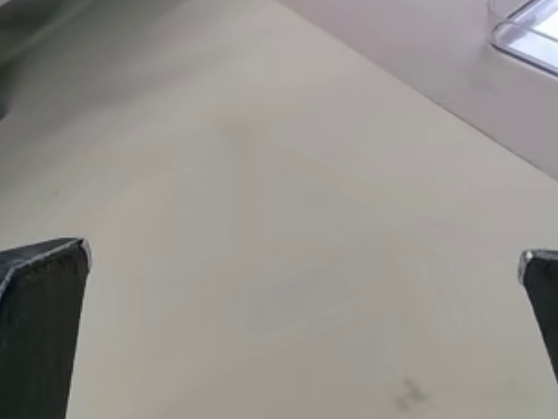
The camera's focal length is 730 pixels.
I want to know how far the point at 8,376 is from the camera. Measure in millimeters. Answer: 69 mm
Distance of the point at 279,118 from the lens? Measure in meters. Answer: 0.339 m
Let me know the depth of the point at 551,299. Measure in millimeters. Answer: 98 mm
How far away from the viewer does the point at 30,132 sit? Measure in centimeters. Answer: 35.4 cm
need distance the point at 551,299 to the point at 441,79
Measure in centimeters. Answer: 25.8 cm
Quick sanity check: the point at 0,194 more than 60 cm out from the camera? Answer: no
